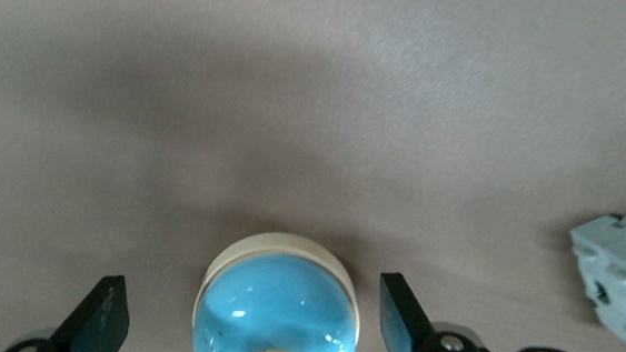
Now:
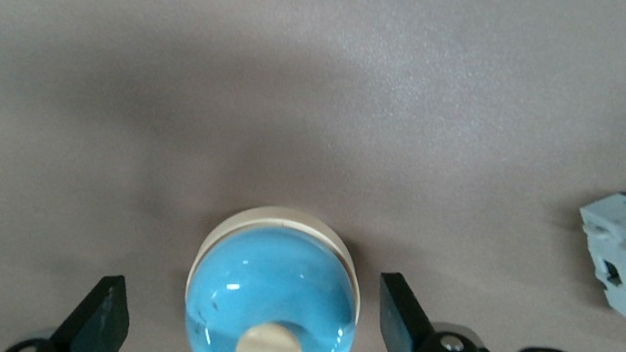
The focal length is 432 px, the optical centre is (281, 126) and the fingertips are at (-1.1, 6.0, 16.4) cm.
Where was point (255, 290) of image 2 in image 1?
[259, 317]
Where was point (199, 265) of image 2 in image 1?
[207, 290]
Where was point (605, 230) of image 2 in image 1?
[594, 252]
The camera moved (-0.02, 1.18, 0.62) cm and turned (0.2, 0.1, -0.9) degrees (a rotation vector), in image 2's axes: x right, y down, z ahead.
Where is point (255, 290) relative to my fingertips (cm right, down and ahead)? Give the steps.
Same point in image 1: (259, 317)
Lens distortion: small
Without the rotation = (259, 317) rotated by (-0.2, -0.1, 0.9) degrees = (255, 318)
Shift in y = 318 − 290 = 28 px
Pixels from centre = 318 − 126 = 192 px
Depth = (focal length × move down − pixels from centre × move ahead) / shift = (432 × 1.18 − 192 × 0.62) / 28 = (509.76 − 119.04) / 28 = 390.72 / 28 = 14.0 cm
Right of the camera = (x − centre x) × depth / focal length = (255 − 281) × 14.0 / 432 = -0.8 cm
Down from the camera = (y − centre y) × depth / focal length = (290 − 126) × 14.0 / 432 = 5.3 cm
Offset = (right, down, depth) − fingertips = (-0.8, 5.3, 14.0) − (-1.1, 6.0, 16.4) = (0.3, -0.7, -2.4) cm
Would closing now pinch that exact spot? yes
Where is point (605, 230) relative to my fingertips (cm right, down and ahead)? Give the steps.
Same point in image 1: (594, 252)
Lens distortion: small
Without the rotation = (594, 252) rotated by (-0.2, -0.1, 0.9) degrees = (591, 258)
Shift in y = 258 − 230 = 28 px
Pixels from centre = 258 − 126 = 132 px
Depth = (focal length × move down − pixels from centre × move ahead) / shift = (432 × 1.18 − 132 × 0.62) / 28 = (509.76 − 81.84) / 28 = 427.92 / 28 = 15.3 cm
Right of the camera ≈ 11.6 cm
Down from the camera ≈ 3.8 cm
Offset = (right, down, depth) − fingertips = (11.6, 3.8, 15.3) − (-1.1, 6.0, 16.4) = (12.7, -2.2, -1.1) cm
Would closing now pinch that exact spot? no
